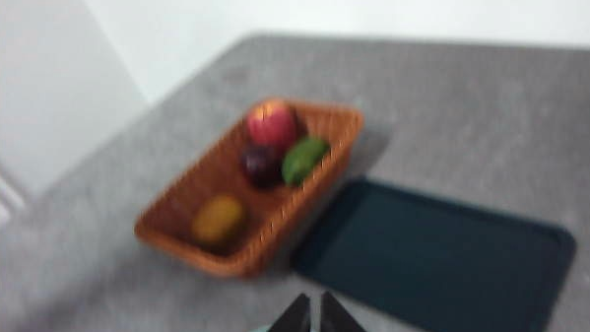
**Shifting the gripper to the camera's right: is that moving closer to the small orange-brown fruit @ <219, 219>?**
no

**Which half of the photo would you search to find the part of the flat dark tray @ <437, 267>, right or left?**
right

